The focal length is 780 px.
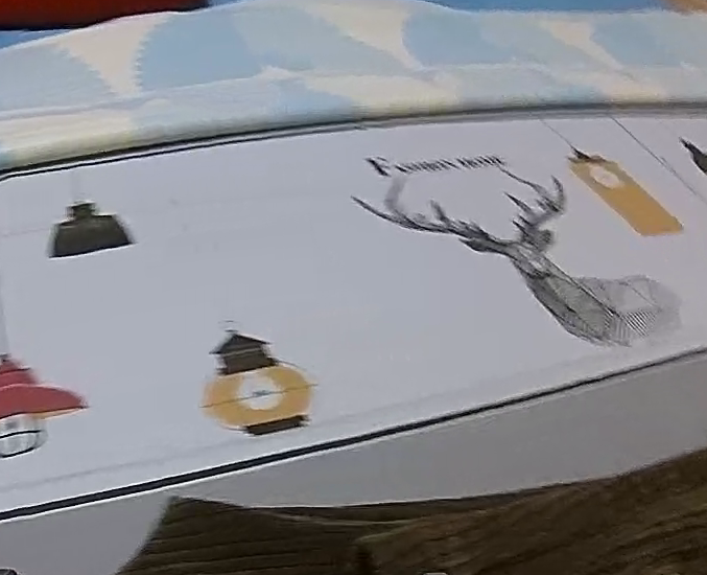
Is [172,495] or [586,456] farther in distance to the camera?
[586,456]

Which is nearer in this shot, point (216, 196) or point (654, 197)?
point (216, 196)

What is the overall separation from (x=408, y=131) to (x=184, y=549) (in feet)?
1.52

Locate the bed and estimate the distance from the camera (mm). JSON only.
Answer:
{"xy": [454, 430], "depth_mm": 409}

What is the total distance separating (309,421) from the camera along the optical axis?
1.314 feet

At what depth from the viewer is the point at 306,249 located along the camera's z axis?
51.7 cm

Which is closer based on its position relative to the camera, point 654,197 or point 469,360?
point 469,360

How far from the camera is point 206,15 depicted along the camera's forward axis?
2.616 feet

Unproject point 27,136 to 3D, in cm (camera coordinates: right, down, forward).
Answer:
(-25.9, -12.9, 58.5)

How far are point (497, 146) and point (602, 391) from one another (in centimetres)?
29.1

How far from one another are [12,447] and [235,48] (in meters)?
0.51

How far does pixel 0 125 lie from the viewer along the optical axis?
1.960 ft

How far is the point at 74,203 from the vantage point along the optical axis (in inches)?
20.94

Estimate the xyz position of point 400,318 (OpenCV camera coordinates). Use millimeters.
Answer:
(29, 18, 474)

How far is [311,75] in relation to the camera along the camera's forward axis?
72.9 centimetres

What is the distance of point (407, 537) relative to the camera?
12.02 inches

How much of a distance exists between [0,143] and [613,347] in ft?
1.58

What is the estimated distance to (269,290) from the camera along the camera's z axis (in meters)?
0.48
